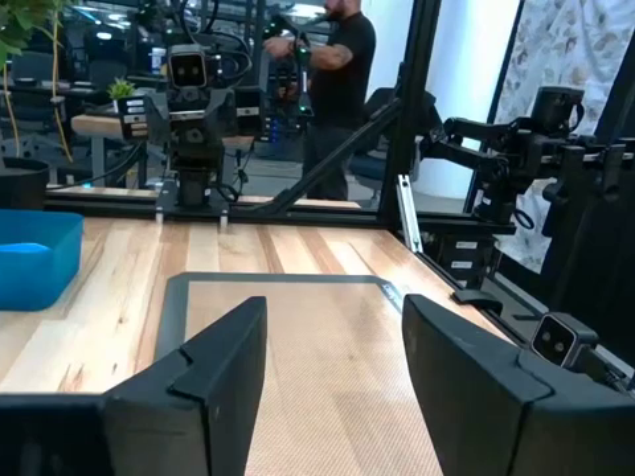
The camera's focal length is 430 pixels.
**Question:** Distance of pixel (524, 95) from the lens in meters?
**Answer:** 2.73 m or so.

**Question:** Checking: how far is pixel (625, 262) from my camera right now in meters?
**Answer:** The depth is 2.08 m.

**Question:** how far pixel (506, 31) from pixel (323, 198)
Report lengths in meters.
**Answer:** 2.81 m

